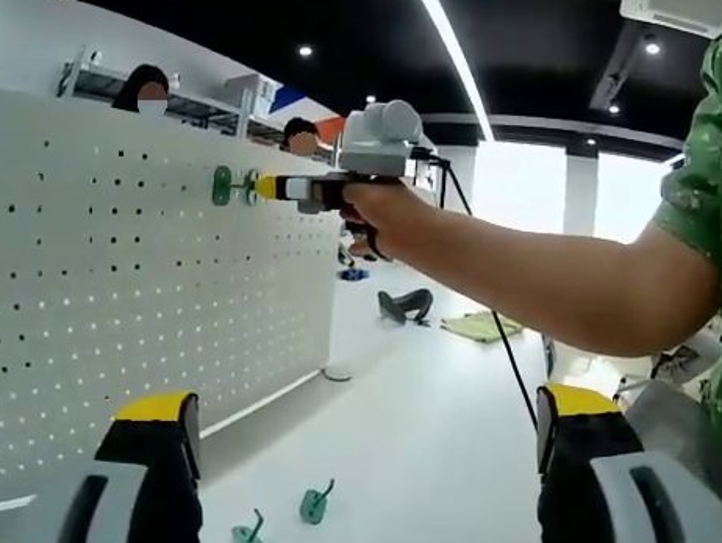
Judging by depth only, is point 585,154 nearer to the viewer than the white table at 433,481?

No

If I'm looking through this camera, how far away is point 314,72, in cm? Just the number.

374.1

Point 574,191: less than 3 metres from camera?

No

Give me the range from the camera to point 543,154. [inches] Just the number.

185.2

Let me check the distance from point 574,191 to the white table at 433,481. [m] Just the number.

5.761

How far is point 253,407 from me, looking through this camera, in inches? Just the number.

17.7

